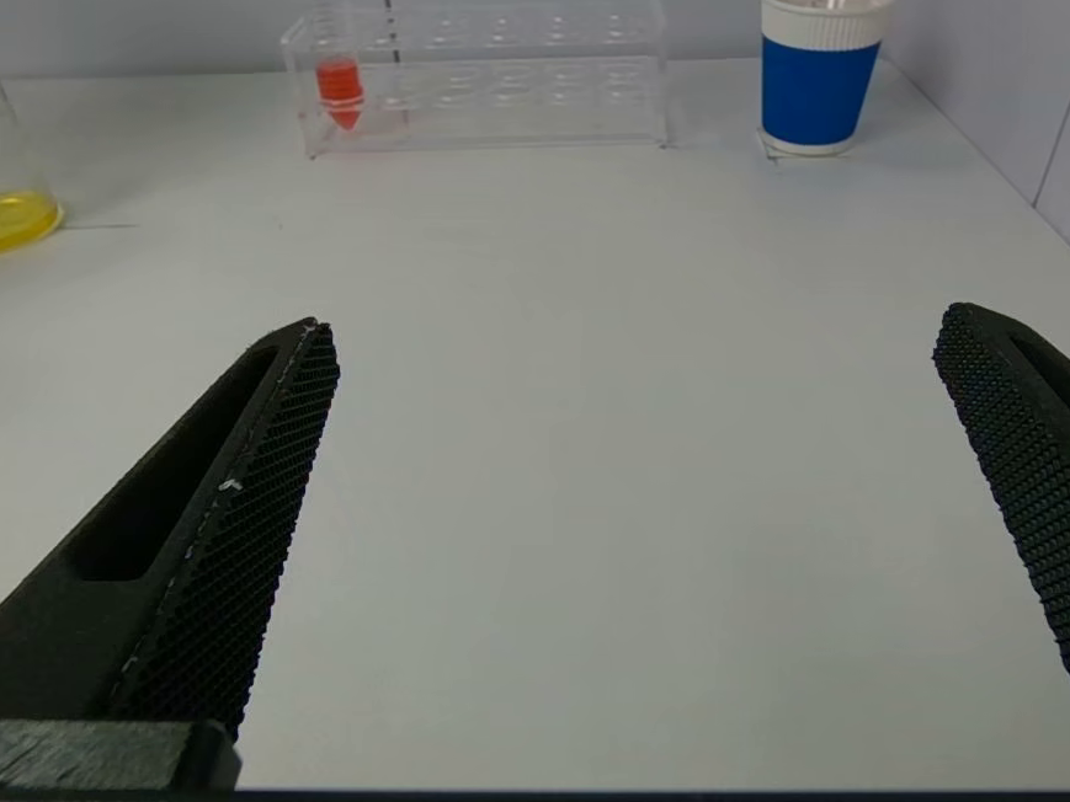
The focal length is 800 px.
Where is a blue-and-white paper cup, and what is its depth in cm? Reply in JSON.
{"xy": [818, 41], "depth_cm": 45.0}
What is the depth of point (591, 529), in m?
0.27
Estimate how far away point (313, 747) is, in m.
0.22
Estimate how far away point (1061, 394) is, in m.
0.10
